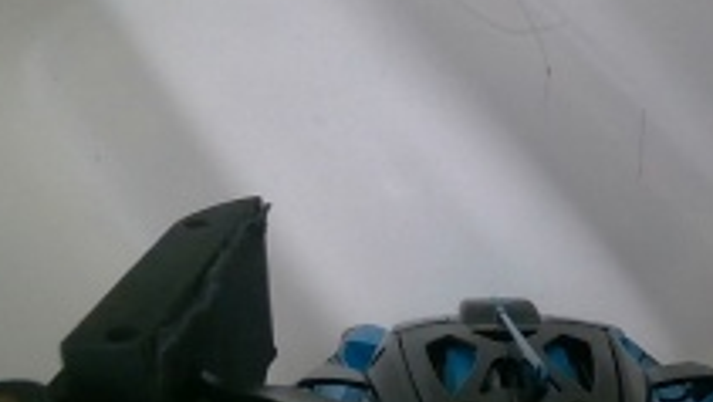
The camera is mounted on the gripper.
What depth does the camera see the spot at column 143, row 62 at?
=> Its depth is about 9.8 in.
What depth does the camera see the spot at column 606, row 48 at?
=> It's 9.2 in away.
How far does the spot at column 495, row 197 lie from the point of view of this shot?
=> About 9.1 in.
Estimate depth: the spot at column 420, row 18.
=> I'd say 9.7 in.
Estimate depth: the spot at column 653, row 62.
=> I'd estimate 9.0 in.
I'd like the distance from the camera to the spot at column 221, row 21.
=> 9.9 in, roughly.
